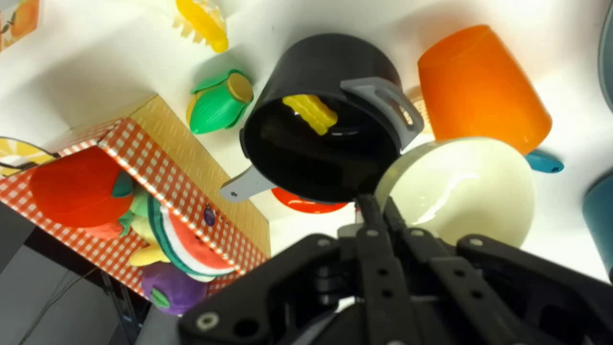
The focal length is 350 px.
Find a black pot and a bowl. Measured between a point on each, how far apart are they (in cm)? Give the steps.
Black pot: pixel (306, 155), depth ≈ 32.4 cm
Bowl: pixel (462, 186), depth ≈ 19.5 cm
Gap across the image ≈ 9.0 cm
Depth gap = 32.4 - 19.5 = 12.9 cm
Total distance = √(gap across the image² + depth gap²) = √(9.0² + 12.9²) = 15.7 cm
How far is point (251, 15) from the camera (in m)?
0.28
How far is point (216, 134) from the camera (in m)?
0.38
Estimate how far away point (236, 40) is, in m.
0.29
